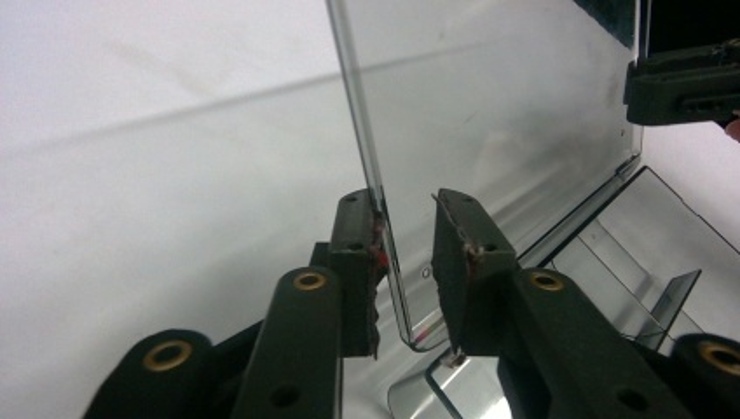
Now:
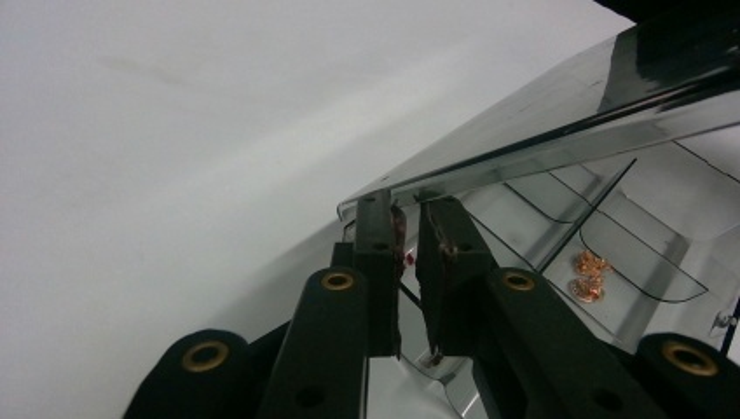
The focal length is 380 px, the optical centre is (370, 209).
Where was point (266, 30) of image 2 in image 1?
[307, 38]
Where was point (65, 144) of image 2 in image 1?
[52, 158]
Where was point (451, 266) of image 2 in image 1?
on the gripper
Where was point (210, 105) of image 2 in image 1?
[238, 128]
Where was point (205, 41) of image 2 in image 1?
[236, 40]
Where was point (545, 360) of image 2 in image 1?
on the gripper
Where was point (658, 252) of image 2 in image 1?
hidden
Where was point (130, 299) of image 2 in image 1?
hidden
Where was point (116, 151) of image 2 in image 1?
[118, 176]
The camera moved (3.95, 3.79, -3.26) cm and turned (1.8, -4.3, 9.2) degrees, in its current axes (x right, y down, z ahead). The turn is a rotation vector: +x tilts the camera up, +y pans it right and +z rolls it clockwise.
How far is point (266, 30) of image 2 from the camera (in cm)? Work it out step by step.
In image 1: (307, 38)
Lens distortion: small
With the camera's turn undone = (307, 38) rotated by (-1.8, 4.3, -9.2) degrees = (312, 64)
Parallax in x = 312 - 266 = 46 px
Pixels from centre = 312 - 370 = -58 px
Depth = (focal length * move right - pixels from centre * move ahead) / parallax = (380 * 3.95 - (-58) * (-3.26)) / 46 = (1501 - 189.08) / 46 = 1311.92 / 46 = 28.5 cm
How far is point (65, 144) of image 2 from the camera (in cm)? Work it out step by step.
In image 1: (52, 158)
Lens distortion: small
With the camera's turn undone = (52, 158) rotated by (-1.8, 4.3, -9.2) degrees = (95, 219)
Parallax in y = 219 - 144 = 75 px
Pixels from centre = 219 - 209 = 10 px
Depth = (focal length * move down - pixels from centre * move ahead) / parallax = (380 * 3.79 - 10 * (-3.26)) / 75 = (1440.2 - (-32.6)) / 75 = 1472.8 / 75 = 19.6 cm
